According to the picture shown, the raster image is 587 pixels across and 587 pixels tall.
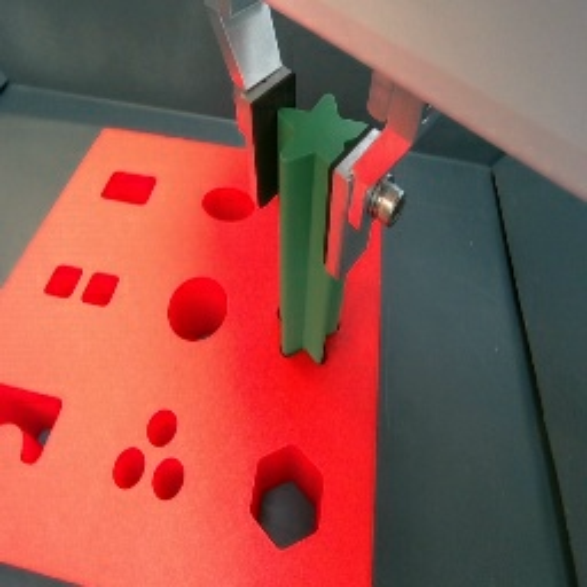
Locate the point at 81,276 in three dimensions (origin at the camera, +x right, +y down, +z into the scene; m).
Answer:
(-0.133, -0.008, 0.230)

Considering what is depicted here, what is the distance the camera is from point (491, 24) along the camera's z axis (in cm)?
5.9

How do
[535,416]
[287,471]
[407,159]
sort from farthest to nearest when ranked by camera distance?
[407,159], [535,416], [287,471]

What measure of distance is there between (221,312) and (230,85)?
212mm

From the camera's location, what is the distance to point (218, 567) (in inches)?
6.16

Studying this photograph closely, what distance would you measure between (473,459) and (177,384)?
0.629 feet

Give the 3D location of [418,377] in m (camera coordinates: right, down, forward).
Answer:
(0.095, 0.046, 0.258)

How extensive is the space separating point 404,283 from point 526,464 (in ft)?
0.414

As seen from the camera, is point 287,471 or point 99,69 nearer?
point 287,471

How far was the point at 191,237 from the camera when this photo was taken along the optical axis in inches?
9.56

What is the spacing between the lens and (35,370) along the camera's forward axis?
0.195m

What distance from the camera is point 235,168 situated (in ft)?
0.904

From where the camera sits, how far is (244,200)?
0.879 ft

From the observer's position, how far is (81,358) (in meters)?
0.199

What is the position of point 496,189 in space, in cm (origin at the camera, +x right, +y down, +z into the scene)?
(20.9, -7.8, 35.4)

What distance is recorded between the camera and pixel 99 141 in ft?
0.942

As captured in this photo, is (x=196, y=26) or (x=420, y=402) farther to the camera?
(x=196, y=26)

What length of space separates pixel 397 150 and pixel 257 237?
15.5 centimetres

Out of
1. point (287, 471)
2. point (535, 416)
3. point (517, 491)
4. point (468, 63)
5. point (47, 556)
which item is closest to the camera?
point (468, 63)

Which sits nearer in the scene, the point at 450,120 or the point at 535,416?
the point at 535,416

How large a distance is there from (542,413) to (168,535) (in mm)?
252

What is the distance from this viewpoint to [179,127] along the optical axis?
38.2 cm

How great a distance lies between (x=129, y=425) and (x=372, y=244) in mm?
173
